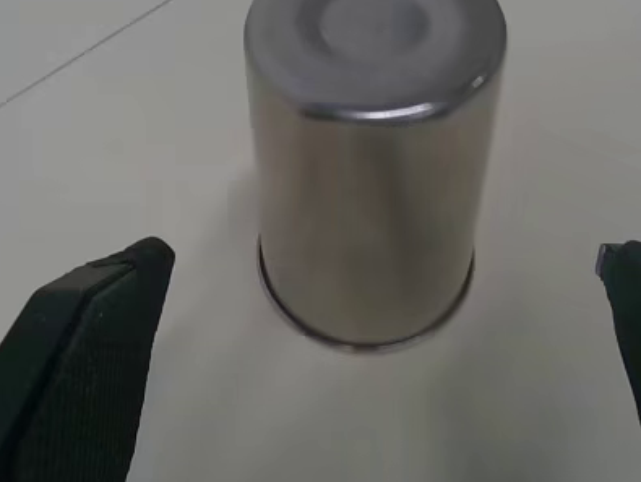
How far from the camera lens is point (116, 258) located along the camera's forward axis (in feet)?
0.295

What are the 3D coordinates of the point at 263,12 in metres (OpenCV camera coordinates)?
(-0.010, -0.042, 0.116)

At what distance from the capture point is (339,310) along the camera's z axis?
154 millimetres

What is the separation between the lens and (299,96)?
0.350 feet

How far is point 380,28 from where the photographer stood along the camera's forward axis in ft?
0.371

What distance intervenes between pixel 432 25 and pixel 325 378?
0.087 metres

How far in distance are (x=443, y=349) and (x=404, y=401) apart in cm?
1.6

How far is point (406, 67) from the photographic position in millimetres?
109

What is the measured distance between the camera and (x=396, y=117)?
10.5 centimetres

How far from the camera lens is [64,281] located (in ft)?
0.259

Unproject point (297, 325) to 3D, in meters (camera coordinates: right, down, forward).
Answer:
(-0.006, 0.021, 0.165)

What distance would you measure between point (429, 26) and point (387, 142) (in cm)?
2.4

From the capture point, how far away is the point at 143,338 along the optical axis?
9.0 cm

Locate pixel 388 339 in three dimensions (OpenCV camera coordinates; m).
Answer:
(0.017, 0.025, 0.162)

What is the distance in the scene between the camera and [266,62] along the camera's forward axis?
110 millimetres

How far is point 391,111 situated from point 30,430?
2.79 inches
